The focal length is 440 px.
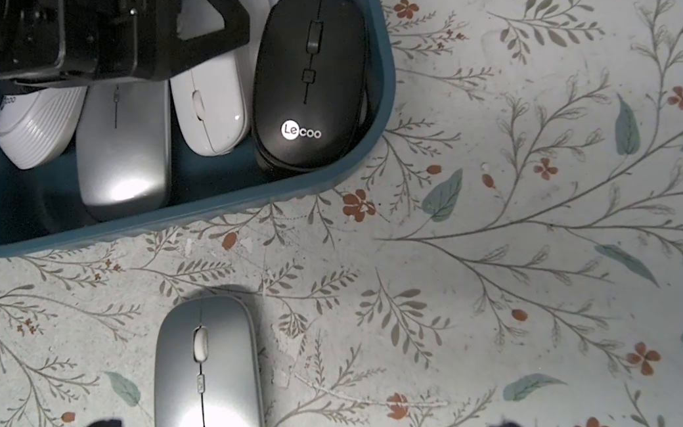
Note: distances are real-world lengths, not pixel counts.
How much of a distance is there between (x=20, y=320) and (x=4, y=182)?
0.080 m

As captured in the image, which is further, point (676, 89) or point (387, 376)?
point (676, 89)

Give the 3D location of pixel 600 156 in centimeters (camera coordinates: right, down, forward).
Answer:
(14.8, -3.2, 26.6)

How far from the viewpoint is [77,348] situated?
0.255m

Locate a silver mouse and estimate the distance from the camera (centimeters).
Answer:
(210, 414), 22.2 centimeters

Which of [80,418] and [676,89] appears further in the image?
[676,89]

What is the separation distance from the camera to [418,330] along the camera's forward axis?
0.251 meters

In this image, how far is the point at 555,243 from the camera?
0.258 meters

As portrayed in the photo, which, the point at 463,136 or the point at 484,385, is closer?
the point at 484,385

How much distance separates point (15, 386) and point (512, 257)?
29.8cm

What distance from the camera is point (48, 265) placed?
0.265 metres

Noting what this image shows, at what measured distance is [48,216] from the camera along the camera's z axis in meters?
0.268

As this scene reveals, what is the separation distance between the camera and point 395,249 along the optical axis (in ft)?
0.854

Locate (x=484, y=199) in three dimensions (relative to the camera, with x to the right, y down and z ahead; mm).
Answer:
(82, -8, 264)

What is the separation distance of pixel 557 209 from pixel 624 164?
0.150ft

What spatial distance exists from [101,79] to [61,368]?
178 mm

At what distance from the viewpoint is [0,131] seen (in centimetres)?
23.7

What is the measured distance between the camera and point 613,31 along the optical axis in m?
0.280
